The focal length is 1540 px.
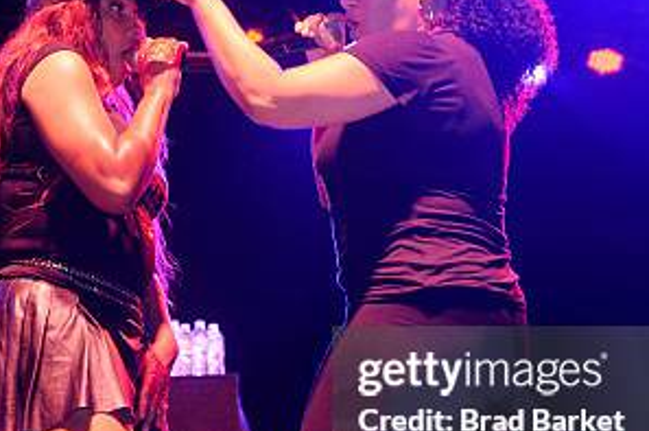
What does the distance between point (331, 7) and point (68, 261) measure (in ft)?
20.9

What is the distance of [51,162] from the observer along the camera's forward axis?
10.3 feet

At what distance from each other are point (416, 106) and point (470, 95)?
0.14 m

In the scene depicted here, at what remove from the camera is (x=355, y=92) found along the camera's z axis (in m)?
3.08

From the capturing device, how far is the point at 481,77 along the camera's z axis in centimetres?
329

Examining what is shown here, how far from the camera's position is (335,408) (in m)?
2.95

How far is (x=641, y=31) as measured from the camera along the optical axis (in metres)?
10.1

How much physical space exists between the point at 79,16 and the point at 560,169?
8.35m

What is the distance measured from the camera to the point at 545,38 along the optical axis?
3.49m

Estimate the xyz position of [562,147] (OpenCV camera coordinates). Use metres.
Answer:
(1.73, -0.49, 11.36)

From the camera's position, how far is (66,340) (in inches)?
118

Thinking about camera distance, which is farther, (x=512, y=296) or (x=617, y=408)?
(x=617, y=408)

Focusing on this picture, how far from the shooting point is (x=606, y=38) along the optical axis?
9.99m

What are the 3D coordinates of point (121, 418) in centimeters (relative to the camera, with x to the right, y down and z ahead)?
(-40, 40, 300)

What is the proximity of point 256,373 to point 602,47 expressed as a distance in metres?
3.37

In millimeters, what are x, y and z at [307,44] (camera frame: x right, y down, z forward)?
(-80, -774, 7001)

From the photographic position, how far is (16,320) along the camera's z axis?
9.95 feet

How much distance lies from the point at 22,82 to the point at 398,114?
2.56 feet

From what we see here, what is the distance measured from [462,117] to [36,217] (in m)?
0.90

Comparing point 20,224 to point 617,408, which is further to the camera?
point 617,408

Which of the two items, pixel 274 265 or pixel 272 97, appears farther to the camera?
pixel 274 265
